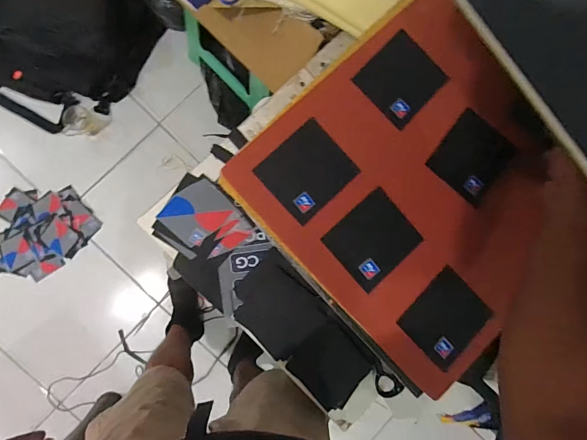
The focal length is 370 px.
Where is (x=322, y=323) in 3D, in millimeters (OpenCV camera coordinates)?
(45, 163, 578)

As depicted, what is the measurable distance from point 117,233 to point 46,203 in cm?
21.8

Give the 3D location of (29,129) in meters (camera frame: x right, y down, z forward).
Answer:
(-0.788, -0.270, 1.120)

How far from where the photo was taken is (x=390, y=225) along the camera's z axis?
17.87 inches

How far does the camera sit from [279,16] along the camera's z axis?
58.6 centimetres

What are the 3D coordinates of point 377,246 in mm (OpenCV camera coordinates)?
(103, 32, 452)

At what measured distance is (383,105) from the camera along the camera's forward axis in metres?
0.461

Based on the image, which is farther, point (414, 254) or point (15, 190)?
point (15, 190)

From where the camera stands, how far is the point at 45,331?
3.703 feet

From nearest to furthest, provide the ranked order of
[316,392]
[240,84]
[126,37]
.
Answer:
[316,392]
[240,84]
[126,37]

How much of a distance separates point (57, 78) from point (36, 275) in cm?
59.3

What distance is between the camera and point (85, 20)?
1135mm

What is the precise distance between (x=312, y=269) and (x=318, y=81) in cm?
23.3

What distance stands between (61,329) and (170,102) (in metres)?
0.771

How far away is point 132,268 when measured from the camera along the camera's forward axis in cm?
118.7

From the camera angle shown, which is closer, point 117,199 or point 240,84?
point 240,84

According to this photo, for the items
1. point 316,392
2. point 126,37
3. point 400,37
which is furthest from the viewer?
point 126,37

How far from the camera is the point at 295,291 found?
58.4 cm

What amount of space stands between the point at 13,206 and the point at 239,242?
928mm

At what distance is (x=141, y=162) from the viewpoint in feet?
3.813

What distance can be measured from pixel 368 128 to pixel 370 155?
0.033 meters

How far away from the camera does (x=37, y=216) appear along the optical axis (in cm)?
112.5

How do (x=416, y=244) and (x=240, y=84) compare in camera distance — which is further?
(x=240, y=84)
